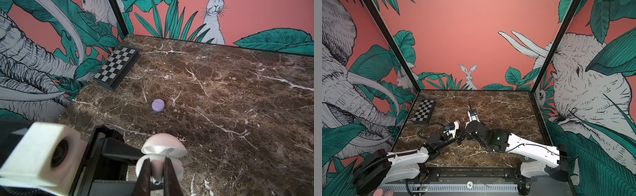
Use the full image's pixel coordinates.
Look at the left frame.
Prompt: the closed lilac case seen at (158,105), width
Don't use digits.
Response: Five centimetres

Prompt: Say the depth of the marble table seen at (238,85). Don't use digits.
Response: Forty-one centimetres

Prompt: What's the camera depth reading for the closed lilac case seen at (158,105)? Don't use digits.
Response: Forty-one centimetres

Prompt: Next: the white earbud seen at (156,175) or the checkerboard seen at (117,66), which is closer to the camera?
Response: The white earbud

